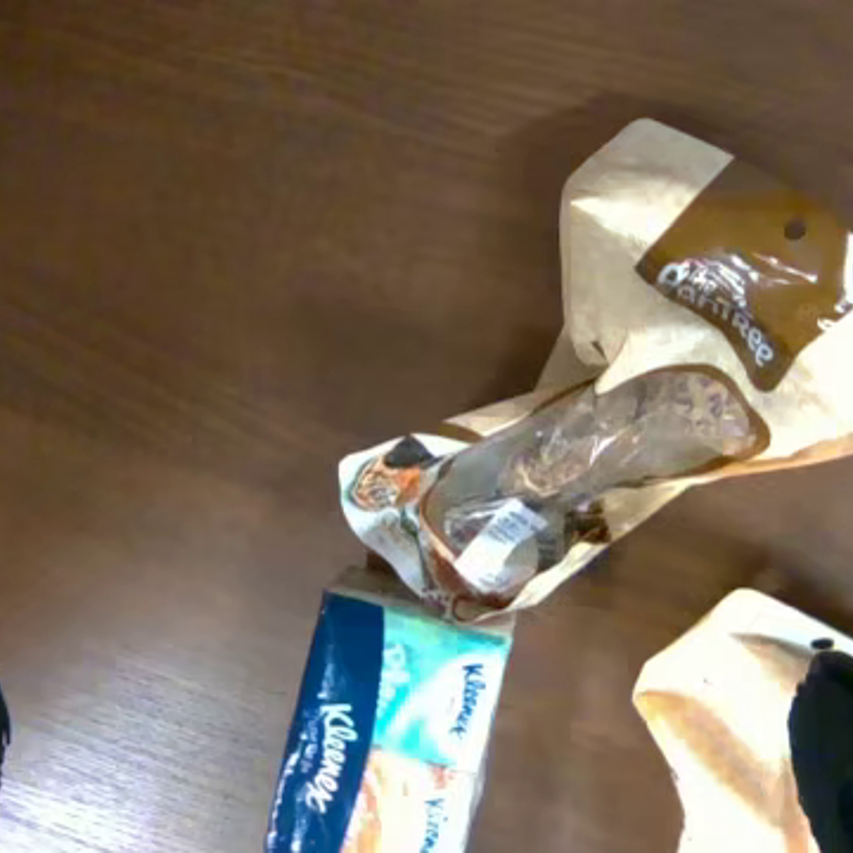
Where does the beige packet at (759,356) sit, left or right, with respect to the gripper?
Right

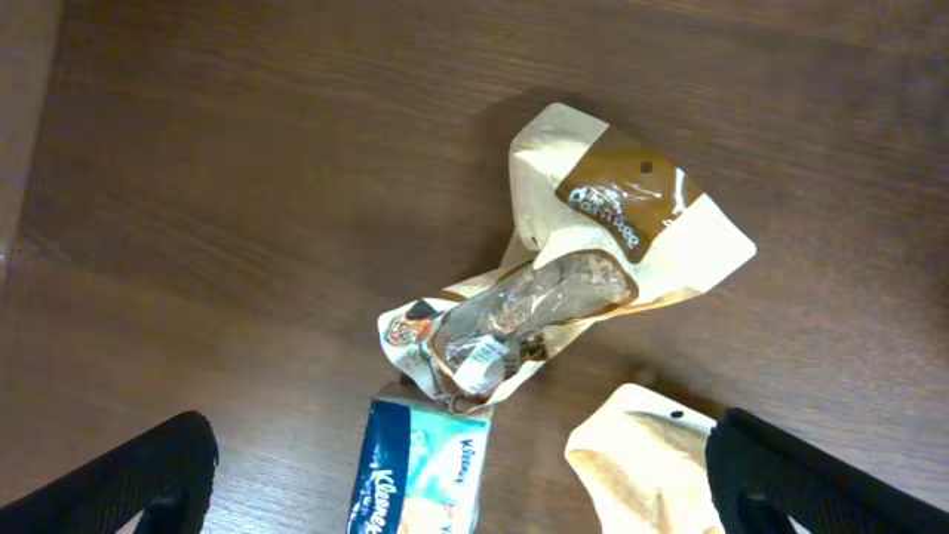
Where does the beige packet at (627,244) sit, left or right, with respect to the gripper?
Right

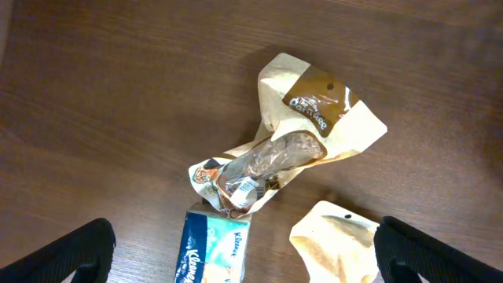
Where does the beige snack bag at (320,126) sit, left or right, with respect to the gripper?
Right

